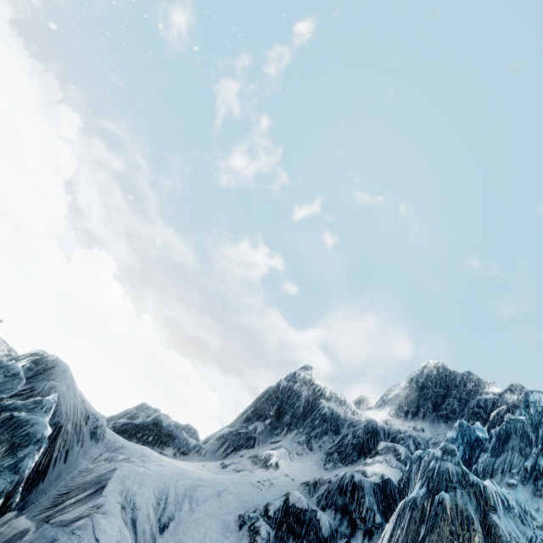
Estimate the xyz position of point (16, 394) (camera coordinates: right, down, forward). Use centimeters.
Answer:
(-601, 291, 640)

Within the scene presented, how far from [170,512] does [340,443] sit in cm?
1349

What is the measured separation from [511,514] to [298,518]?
6.54 meters

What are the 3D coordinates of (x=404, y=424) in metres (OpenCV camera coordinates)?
(11.29, 13.03, 23.09)

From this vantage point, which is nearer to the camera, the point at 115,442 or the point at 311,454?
the point at 115,442

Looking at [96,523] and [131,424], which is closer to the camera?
[96,523]

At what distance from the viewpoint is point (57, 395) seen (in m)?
6.69

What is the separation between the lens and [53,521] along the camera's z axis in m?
5.22

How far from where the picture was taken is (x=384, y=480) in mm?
12391

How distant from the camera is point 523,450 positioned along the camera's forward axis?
34.4ft

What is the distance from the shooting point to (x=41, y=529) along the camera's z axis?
3768 mm

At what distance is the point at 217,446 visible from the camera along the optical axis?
18.8 metres

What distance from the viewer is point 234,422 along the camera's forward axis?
22.4 m

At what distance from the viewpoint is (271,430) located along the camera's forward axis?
20312 mm

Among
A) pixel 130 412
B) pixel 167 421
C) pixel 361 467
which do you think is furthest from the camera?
pixel 130 412

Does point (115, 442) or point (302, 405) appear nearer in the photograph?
point (115, 442)

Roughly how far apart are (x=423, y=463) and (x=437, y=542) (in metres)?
6.01

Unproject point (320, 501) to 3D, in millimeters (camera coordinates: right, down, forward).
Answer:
(2054, 9697, 11430)

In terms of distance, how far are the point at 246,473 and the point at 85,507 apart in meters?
11.3

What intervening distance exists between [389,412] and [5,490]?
27424mm

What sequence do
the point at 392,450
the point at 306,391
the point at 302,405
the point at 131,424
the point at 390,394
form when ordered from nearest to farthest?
the point at 392,450 < the point at 131,424 < the point at 302,405 < the point at 306,391 < the point at 390,394

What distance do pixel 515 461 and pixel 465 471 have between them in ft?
12.3

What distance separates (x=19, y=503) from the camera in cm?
585
